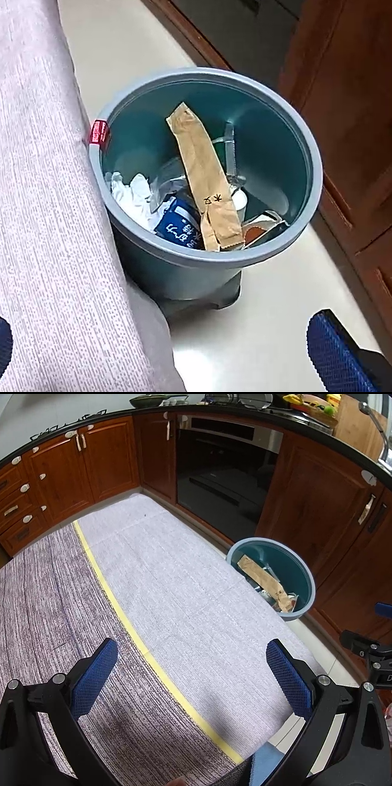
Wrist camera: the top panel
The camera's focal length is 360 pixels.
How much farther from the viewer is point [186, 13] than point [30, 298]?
Looks like 0.771 m.
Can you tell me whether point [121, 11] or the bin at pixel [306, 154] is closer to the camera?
It looks like the bin at pixel [306, 154] is nearer.
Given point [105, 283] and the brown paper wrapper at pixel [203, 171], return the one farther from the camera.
The more distant is the brown paper wrapper at pixel [203, 171].
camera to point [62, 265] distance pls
Depth: 0.220 m.
